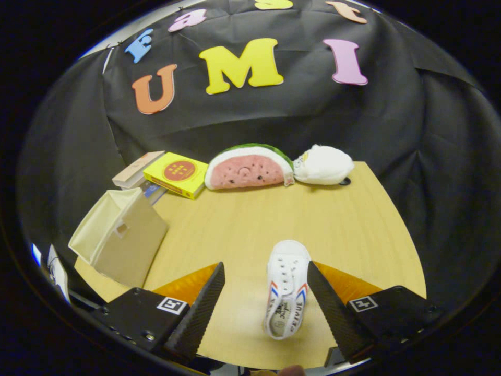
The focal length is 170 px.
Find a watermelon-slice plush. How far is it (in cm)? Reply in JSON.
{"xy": [252, 165], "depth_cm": 50.0}
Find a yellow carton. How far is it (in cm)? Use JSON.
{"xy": [175, 171], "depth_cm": 55.5}
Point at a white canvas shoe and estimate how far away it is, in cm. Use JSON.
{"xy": [289, 256], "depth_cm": 27.3}
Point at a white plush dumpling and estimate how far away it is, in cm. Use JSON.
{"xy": [321, 167], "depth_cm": 46.5}
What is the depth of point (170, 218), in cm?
45.6
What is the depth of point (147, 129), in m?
0.713
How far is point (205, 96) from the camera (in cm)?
61.6
